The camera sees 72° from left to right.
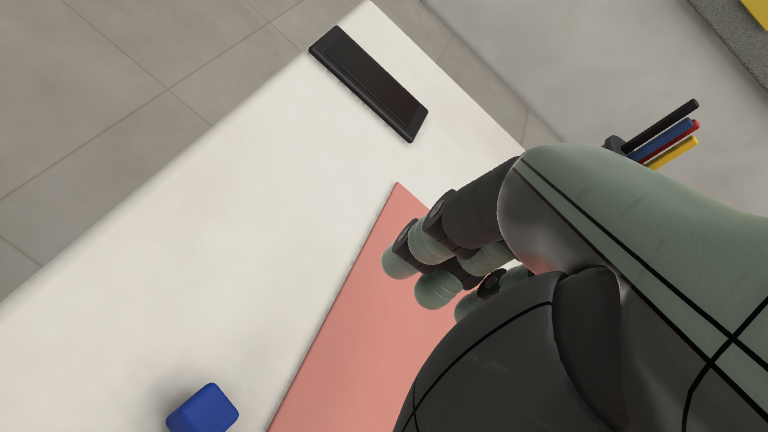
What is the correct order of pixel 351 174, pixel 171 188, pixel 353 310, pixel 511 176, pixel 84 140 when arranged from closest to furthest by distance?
pixel 511 176 → pixel 171 188 → pixel 353 310 → pixel 351 174 → pixel 84 140

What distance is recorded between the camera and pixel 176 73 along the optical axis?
4.887 feet

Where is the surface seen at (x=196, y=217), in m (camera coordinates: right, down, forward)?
(-0.131, 0.001, 0.371)

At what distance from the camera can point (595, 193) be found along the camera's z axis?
4.17 inches

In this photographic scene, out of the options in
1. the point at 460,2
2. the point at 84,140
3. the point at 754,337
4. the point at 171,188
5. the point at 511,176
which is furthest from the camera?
the point at 460,2

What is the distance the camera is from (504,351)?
0.09m

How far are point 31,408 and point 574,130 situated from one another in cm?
311.8

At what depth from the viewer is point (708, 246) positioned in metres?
0.08

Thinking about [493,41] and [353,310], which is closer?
[353,310]

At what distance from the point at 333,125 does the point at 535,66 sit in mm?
2636

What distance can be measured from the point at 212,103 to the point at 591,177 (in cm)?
153.4

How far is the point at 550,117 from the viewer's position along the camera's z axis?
9.989 ft

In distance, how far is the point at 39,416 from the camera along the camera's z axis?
0.844 ft

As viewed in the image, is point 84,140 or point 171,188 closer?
point 171,188

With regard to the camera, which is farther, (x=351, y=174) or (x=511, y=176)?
(x=351, y=174)

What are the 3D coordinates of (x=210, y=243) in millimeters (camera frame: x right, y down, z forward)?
(-120, 19, 367)

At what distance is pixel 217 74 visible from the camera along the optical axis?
62.63 inches

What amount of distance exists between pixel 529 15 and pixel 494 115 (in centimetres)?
56.7

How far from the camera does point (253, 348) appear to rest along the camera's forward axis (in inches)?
13.63

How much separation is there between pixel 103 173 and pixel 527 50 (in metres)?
2.32

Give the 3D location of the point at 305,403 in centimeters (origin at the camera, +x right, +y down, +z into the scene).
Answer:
(-5.1, 12.1, 34.4)

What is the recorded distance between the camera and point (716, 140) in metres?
2.85
